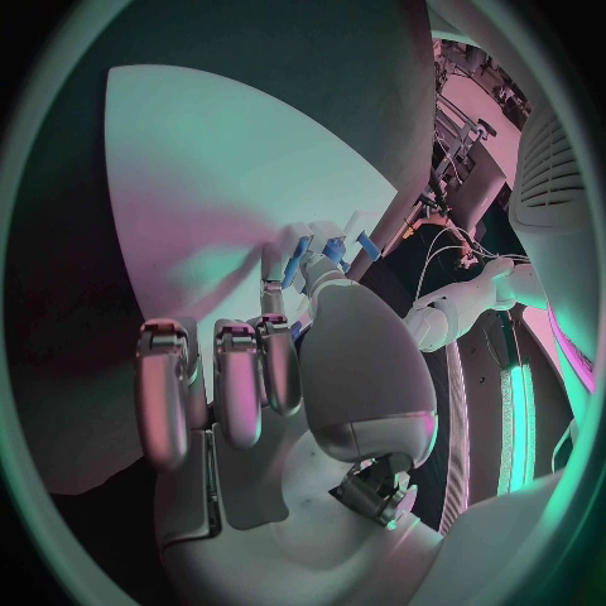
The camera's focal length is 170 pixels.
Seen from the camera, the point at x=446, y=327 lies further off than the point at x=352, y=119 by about 8.7 inches.
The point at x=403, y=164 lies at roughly 8.4 inches from the camera.
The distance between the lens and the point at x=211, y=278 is 4.1 inches.
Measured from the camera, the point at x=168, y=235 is 2.5 inches away.
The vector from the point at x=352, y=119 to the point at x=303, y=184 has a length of 2.2 inches.
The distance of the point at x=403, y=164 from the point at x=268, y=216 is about 10.2 inches.
